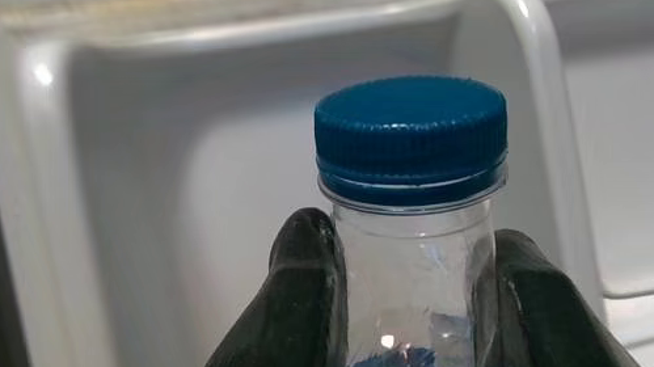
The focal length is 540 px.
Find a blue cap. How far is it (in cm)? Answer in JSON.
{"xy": [401, 142], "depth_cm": 6.8}
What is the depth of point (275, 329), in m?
0.067
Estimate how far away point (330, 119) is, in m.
0.074
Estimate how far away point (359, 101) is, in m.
0.079
